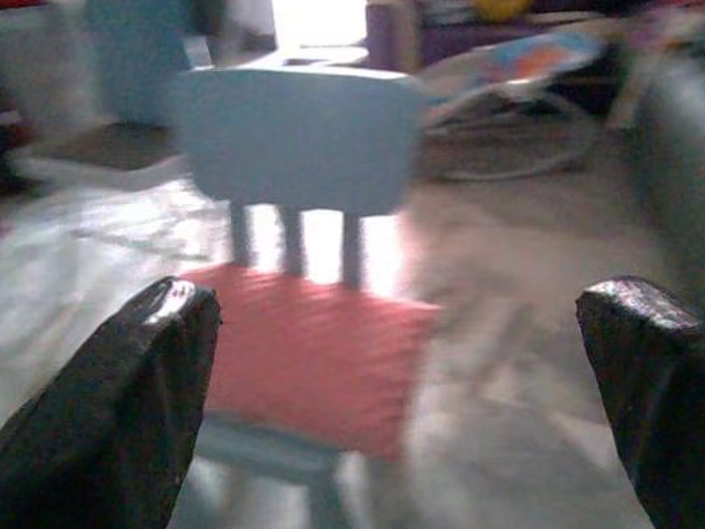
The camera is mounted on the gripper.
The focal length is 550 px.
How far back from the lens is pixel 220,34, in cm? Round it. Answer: Approx. 106 cm
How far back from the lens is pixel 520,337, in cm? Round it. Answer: Approx. 110 cm
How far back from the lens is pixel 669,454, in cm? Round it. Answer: Approx. 7 cm
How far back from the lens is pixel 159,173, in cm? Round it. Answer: Approx. 98 cm
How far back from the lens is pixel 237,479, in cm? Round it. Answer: Approx. 90 cm
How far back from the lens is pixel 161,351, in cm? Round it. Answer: Approx. 8 cm
